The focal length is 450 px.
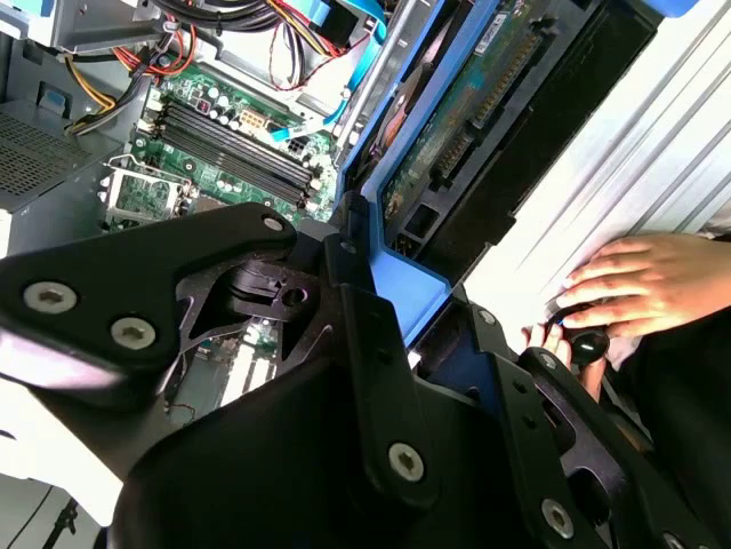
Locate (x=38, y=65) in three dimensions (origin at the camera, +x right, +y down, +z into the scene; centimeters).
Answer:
(-26.5, -16.8, 36.3)

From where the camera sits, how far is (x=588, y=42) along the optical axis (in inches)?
4.28

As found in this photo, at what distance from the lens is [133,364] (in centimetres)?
6.2

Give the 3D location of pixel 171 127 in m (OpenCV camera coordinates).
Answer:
(-0.160, -0.120, 0.374)

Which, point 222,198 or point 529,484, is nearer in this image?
point 529,484

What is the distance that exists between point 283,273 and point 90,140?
0.361 m

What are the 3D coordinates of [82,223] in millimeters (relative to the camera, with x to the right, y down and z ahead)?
(-241, -41, 384)

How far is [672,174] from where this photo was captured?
0.417 m

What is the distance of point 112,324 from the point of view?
6.6cm

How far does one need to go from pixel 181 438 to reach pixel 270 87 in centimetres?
35.9

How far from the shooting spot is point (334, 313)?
0.308 ft

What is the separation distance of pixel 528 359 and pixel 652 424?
2.443ft

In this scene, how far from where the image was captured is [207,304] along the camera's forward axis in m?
0.103

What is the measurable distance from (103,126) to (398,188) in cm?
34.8

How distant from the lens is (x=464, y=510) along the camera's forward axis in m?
0.070

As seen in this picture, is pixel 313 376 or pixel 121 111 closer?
pixel 313 376

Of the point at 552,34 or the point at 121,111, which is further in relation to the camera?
the point at 121,111

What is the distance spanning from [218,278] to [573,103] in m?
0.098

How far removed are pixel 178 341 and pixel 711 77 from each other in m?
0.475

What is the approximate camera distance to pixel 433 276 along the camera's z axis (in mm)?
133

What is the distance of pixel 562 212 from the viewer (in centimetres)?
43.7

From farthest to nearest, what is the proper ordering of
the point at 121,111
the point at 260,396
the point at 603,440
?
the point at 121,111 > the point at 603,440 > the point at 260,396

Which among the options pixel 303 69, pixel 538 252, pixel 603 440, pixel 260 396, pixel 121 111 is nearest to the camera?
pixel 260 396
